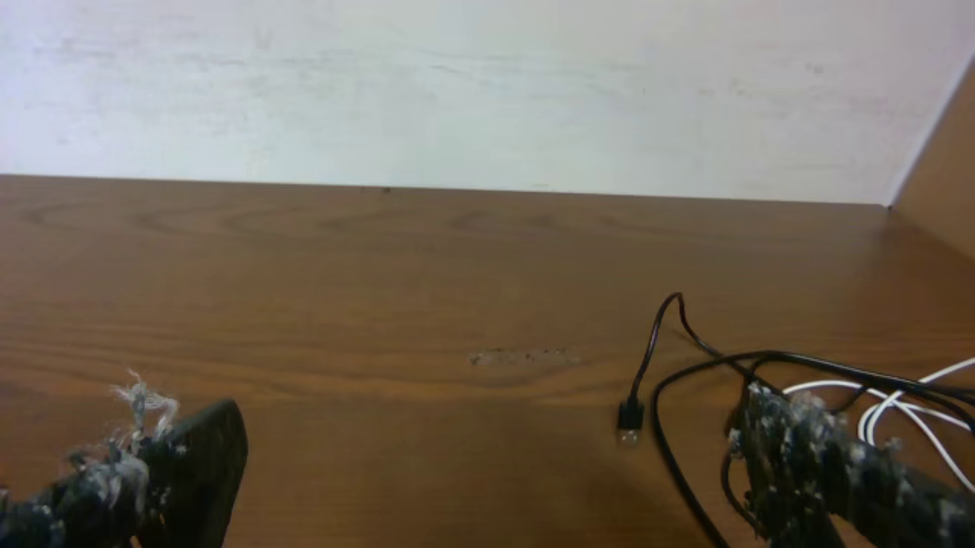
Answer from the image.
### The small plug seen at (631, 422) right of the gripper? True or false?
True

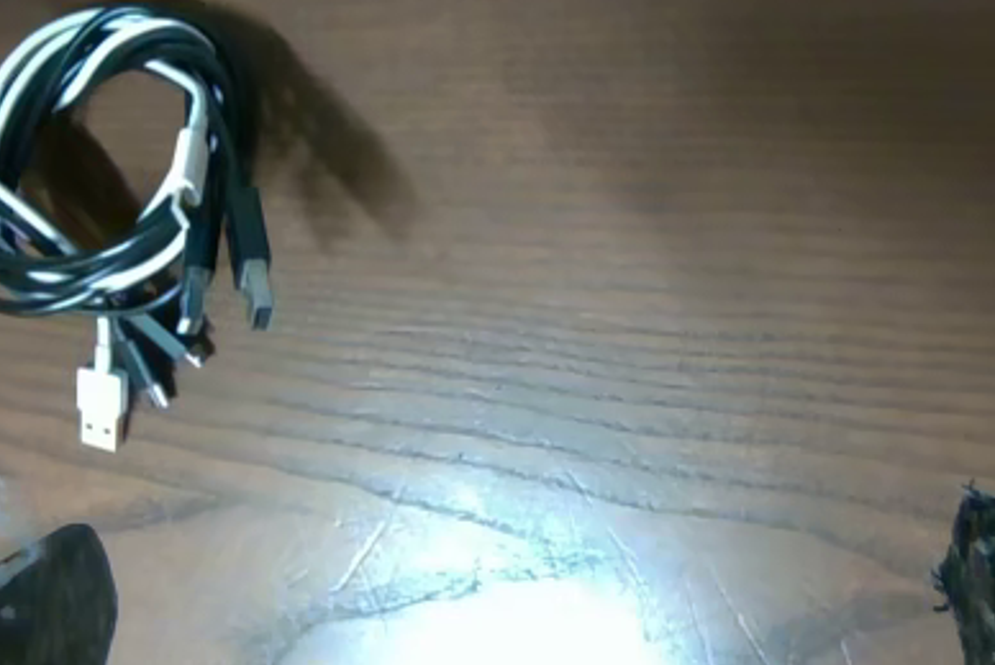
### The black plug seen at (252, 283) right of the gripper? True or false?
False

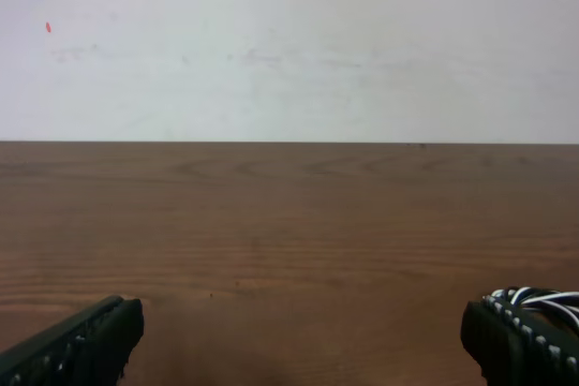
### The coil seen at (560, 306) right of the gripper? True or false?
True

